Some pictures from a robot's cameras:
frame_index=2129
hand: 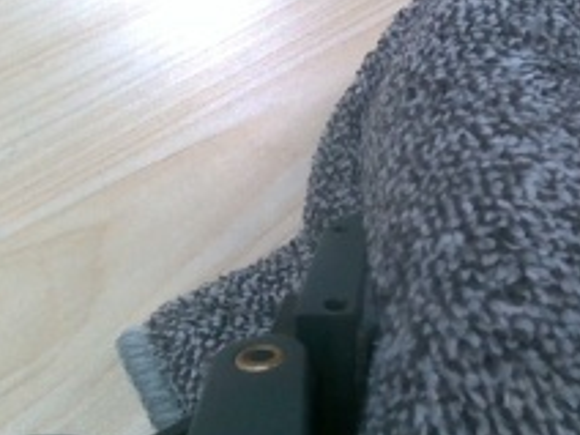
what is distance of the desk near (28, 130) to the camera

19 centimetres.

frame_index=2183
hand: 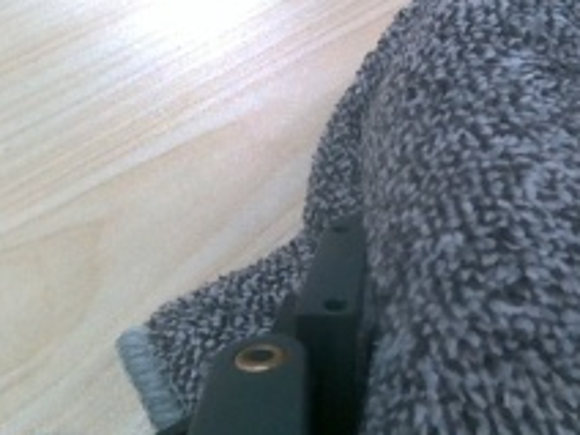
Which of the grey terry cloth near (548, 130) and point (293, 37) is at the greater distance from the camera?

Point (293, 37).

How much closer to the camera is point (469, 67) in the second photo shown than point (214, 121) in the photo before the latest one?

10 centimetres.

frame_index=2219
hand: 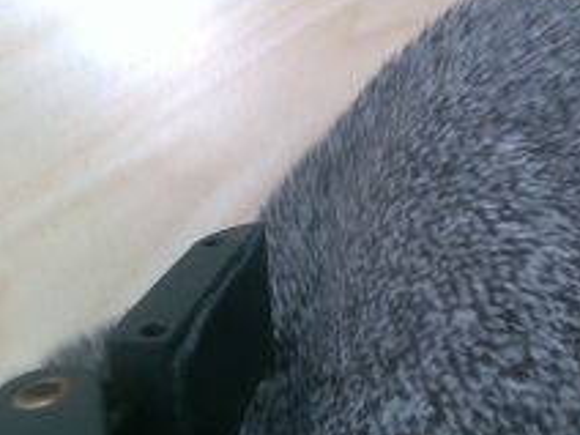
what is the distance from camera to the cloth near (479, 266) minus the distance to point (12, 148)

-9 centimetres.

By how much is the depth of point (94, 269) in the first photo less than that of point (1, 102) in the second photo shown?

3 centimetres.

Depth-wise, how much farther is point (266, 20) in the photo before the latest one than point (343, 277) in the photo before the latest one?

12 centimetres.

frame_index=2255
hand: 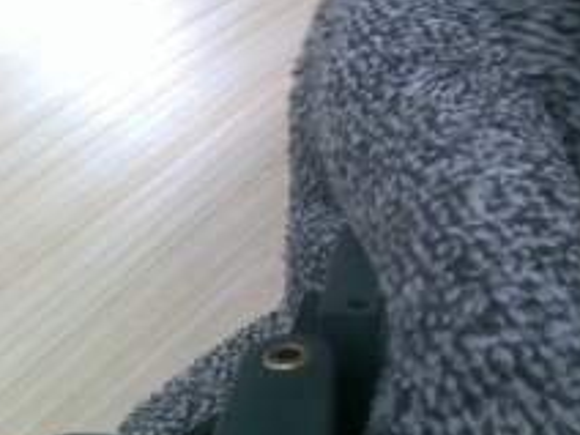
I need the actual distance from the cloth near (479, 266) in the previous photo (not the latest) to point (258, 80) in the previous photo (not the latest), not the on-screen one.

11 centimetres.

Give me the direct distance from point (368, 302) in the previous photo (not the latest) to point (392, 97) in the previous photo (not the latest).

5 centimetres.

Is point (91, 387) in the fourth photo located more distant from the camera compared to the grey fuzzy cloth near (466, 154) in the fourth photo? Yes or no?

Yes.

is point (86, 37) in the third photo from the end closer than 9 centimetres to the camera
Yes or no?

No.

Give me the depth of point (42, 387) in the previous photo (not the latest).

7 centimetres.

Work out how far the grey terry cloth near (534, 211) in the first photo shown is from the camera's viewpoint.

6 centimetres.

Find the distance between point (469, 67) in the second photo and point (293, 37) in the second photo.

12 centimetres.

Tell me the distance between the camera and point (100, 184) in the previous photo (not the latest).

17 centimetres.

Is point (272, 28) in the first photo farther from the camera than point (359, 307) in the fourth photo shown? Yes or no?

Yes.

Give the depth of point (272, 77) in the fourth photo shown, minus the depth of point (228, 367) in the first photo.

16 centimetres.

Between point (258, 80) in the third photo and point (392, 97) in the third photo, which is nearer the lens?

Point (392, 97) in the third photo.

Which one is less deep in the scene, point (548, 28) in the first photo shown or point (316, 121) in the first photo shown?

Point (548, 28) in the first photo shown.

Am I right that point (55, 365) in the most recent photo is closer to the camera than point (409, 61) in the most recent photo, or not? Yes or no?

No.

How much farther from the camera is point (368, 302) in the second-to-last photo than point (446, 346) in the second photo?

3 centimetres.

